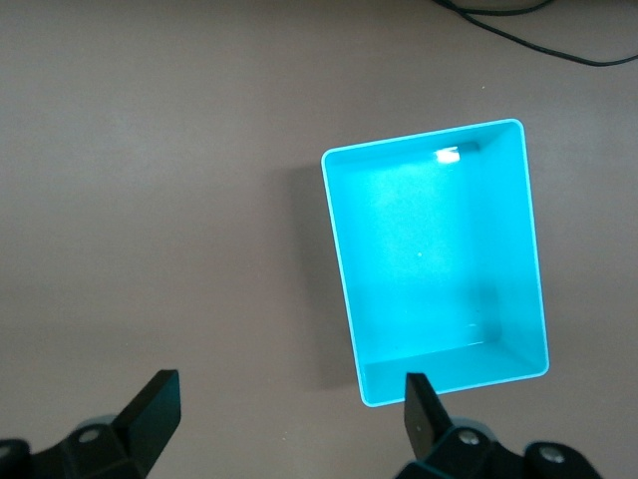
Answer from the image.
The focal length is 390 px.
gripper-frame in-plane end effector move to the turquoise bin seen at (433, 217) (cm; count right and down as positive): (17.5, -4.8)
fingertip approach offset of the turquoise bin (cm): 39.8
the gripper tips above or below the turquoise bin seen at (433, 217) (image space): below
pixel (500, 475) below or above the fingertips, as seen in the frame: below
